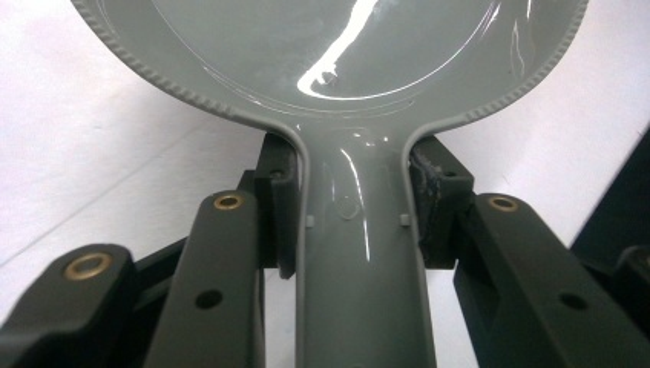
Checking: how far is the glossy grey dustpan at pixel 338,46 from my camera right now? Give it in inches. 5 inches
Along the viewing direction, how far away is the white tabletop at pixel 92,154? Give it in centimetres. 17 centimetres
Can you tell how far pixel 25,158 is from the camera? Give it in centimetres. 17 centimetres
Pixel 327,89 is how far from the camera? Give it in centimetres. 11 centimetres
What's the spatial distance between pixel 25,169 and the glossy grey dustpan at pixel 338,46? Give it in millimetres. 167 millimetres
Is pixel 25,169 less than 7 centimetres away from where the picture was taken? No
